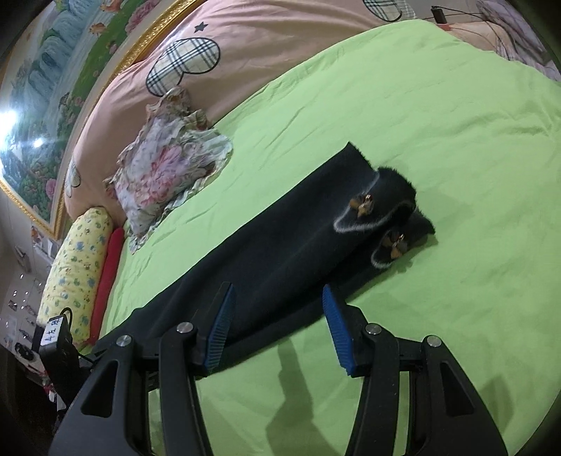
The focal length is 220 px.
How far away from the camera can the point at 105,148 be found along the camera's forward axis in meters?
0.470

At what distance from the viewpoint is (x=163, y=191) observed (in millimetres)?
472

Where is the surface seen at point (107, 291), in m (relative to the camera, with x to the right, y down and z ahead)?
(-0.594, 0.210, 0.552)

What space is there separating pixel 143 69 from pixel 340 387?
74.7 centimetres

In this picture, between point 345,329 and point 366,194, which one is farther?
point 366,194

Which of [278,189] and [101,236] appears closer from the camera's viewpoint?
[278,189]

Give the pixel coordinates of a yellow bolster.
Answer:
[74, 267]

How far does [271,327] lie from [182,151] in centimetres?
44.4

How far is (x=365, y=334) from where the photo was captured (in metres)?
0.073

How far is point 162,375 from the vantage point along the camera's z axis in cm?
4.9

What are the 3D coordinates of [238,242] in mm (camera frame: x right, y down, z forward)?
(-40, 12, 216)

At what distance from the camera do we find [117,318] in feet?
1.375

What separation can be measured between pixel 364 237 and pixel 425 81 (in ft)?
0.897

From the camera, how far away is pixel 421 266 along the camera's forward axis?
117mm

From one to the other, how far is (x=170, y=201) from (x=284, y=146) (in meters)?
0.351

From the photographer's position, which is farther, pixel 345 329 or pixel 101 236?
pixel 101 236

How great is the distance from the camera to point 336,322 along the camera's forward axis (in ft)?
0.295

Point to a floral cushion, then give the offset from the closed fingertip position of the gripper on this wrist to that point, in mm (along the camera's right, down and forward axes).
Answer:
(168, 164), offset (-262, -195, 320)

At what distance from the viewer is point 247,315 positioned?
160 mm

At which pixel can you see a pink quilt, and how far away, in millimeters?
[246, 52], 384 millimeters
